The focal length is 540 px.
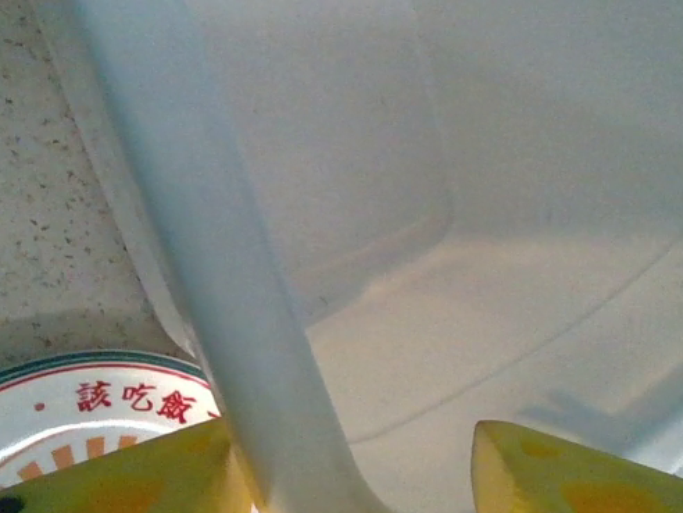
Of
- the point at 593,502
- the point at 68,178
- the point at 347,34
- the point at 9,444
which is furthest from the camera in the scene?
the point at 347,34

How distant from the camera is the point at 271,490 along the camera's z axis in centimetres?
7.7

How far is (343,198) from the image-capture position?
0.243m

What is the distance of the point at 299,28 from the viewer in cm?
23.3

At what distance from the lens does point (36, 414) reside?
0.674 ft

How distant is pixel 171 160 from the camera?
0.069 m

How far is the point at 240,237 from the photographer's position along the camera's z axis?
0.242 ft

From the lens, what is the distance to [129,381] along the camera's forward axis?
0.221 metres

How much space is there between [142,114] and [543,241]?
21.8 centimetres

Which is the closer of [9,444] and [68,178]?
[9,444]

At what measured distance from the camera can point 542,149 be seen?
0.829ft

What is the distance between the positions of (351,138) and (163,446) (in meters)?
0.187

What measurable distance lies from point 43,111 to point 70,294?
0.074 metres

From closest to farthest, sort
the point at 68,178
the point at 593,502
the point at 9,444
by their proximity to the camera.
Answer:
the point at 593,502
the point at 9,444
the point at 68,178

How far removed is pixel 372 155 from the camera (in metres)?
0.249

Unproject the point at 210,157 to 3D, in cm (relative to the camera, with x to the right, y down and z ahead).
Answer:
(-1.7, -1.3, 7.2)

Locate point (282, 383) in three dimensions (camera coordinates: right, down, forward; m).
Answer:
(-0.008, 0.018, 0.076)

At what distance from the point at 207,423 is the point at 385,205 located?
17.8 cm

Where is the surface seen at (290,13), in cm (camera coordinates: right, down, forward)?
(-2.2, -10.5, 23.1)

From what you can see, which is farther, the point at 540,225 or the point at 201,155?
the point at 540,225

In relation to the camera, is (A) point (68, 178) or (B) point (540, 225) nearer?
(A) point (68, 178)

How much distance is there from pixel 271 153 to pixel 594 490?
0.612 ft
